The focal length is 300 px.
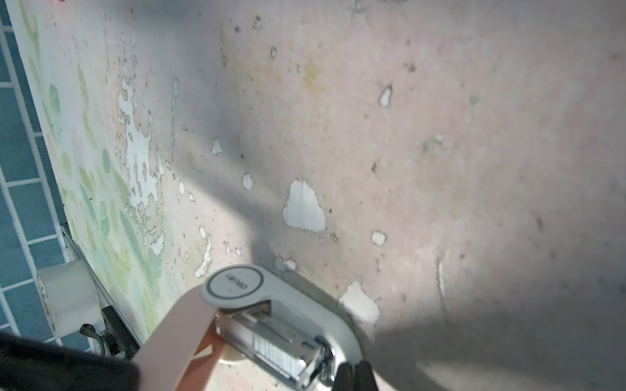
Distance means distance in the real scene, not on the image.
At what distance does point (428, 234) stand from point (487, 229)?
1.4cm

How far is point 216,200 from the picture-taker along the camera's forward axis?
0.147 m

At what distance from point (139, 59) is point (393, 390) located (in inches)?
7.26

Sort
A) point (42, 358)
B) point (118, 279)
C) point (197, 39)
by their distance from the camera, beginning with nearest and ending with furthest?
1. point (42, 358)
2. point (197, 39)
3. point (118, 279)

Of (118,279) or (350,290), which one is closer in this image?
(350,290)

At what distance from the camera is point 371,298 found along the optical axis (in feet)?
0.296

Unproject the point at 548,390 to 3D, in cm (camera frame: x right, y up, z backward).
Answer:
(5.3, -4.1, -5.9)

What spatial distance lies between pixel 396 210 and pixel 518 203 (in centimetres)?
2.9

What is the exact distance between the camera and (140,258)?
0.865 feet

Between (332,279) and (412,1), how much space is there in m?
0.078

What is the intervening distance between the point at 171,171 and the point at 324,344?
0.127 meters

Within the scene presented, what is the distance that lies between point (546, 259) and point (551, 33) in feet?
0.130

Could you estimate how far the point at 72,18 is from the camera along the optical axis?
22.9cm

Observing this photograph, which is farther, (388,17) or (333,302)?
(333,302)

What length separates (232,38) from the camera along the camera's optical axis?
11.1 cm

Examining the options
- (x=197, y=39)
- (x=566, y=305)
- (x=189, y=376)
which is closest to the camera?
(x=566, y=305)

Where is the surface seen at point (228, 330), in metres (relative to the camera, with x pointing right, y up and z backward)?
(-0.029, -0.044, -0.107)

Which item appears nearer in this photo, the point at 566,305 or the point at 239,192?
the point at 566,305

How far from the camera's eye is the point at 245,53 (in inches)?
4.24

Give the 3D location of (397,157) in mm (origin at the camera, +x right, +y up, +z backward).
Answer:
(22, 9, -74)

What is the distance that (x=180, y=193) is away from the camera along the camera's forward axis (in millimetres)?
175

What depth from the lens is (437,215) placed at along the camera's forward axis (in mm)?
69

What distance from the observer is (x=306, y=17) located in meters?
0.085
